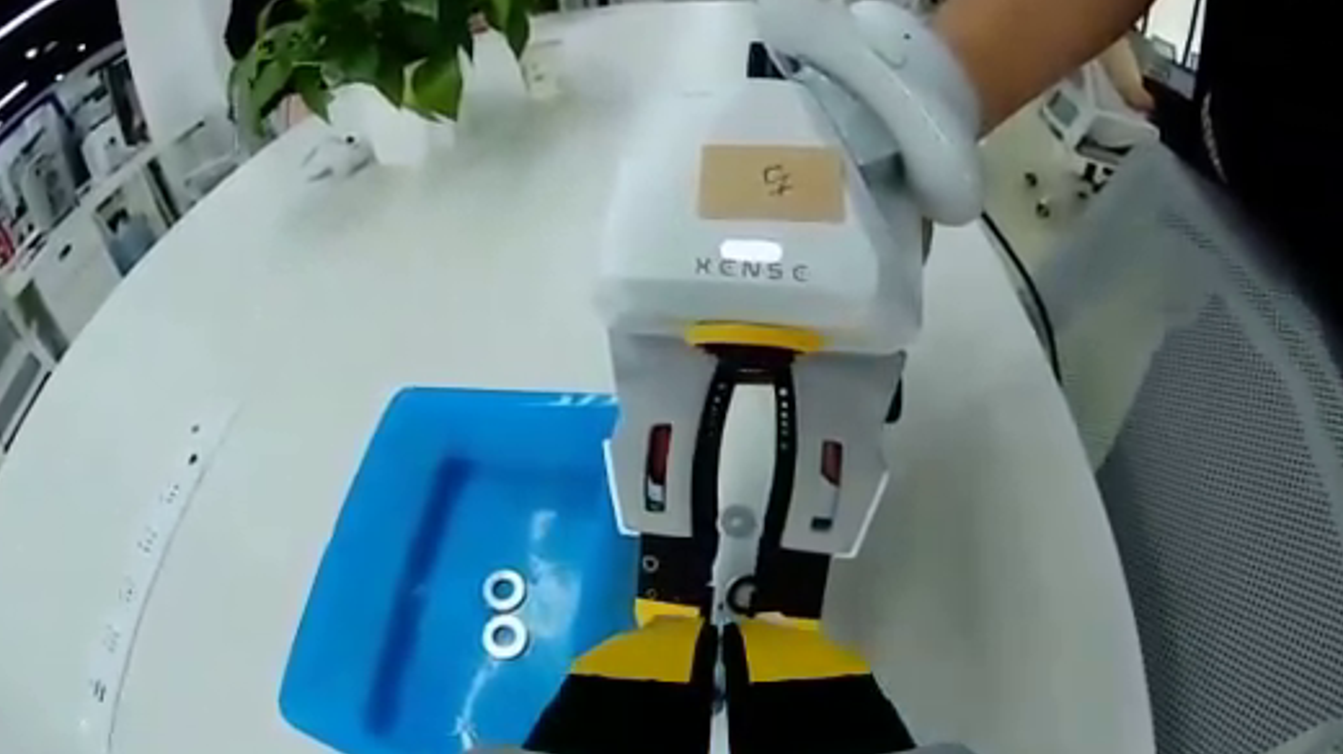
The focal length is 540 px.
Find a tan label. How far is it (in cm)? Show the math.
Pixel: (747, 179)
Opposite edges: (701, 179), (843, 186)
Size in the image = √((843 − 701)² + (186 − 179)²) = 142 px
True size ≈ 2.5 cm
Distance = focal length × true size ÷ size in the image = 540 × 2.5 ÷ 142 = 9.5 cm
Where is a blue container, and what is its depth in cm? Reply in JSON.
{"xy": [479, 481], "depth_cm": 25.5}
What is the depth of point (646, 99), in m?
0.659
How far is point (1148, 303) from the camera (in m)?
0.280
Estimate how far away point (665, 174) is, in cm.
9.5
